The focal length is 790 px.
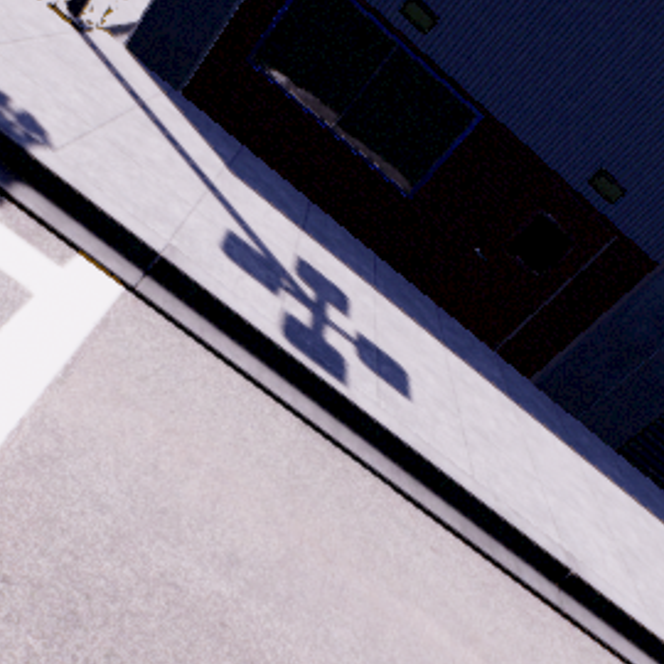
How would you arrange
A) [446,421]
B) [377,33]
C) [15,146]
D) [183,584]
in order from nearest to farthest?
[183,584]
[15,146]
[446,421]
[377,33]

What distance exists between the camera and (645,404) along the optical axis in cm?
1326

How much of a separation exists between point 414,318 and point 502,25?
4025 mm

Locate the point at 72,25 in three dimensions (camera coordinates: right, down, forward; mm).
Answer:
(-3368, -3860, 10121)

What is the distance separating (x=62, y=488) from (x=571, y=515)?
263 inches

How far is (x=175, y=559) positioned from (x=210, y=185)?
5.64 m

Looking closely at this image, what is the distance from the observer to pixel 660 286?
12.3m

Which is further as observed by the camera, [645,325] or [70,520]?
[645,325]

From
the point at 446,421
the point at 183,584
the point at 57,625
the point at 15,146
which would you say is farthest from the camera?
the point at 446,421

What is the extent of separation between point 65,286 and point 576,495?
6.91m

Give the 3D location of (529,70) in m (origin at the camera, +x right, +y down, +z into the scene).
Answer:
(2.58, -3.47, 11.39)

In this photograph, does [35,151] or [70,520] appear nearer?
[70,520]

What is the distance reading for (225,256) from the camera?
7.75 m

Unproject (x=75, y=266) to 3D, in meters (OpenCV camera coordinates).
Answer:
(-2.06, -0.50, 6.10)

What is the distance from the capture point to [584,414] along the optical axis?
526 inches

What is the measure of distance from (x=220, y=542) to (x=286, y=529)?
73 cm

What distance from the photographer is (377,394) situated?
25.6 feet

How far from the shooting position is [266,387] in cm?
672

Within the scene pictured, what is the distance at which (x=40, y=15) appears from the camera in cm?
954

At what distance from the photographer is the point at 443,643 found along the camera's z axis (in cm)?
571

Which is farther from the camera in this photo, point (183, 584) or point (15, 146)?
point (15, 146)

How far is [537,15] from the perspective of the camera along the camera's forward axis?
36.6 ft

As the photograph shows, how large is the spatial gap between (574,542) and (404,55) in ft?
22.6
